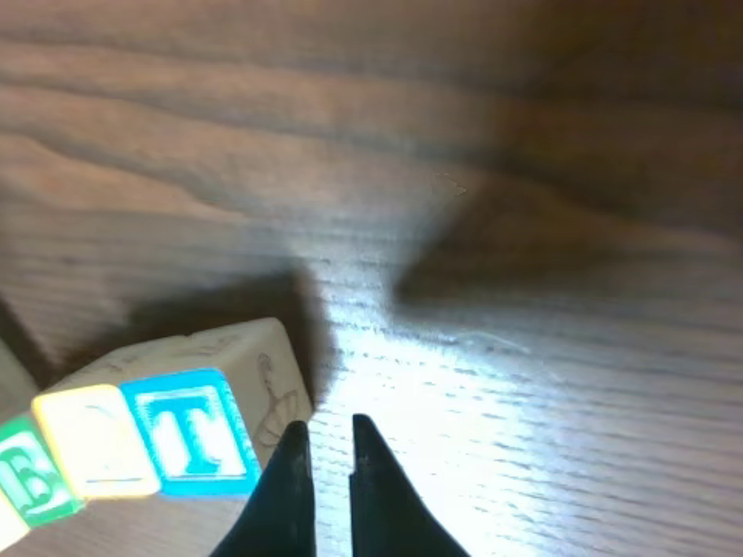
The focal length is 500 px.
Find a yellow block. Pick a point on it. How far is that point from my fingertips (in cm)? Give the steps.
Where the fingertips would meet: at (314, 460), depth: about 9.5 cm
Yellow block: at (84, 418), depth: about 12.0 cm
Ahead = object depth - fingertip depth = 12.0 - 9.5 = 2.5 cm
Right of the fingertips: about -5.5 cm
Down from the fingertips: about 0.0 cm
Straight-line distance = sqrt(ahead^2 + right^2 + down^2) = sqrt(2.5^2 + (-5.5)^2 + 0.0^2) = 6.0 cm
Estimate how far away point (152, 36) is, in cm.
12.0
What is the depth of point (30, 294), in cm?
16.1
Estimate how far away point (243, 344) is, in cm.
11.6
